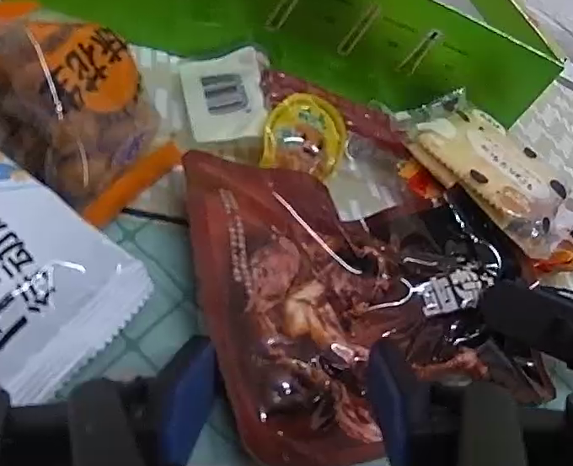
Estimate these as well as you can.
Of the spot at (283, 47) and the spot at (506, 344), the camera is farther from the spot at (283, 47).
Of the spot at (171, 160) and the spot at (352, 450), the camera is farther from the spot at (171, 160).
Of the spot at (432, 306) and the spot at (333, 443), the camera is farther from the spot at (432, 306).
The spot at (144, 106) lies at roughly one hundred eighty-six millimetres from the camera.
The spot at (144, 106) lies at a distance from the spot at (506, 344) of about one hundred forty-five millimetres.
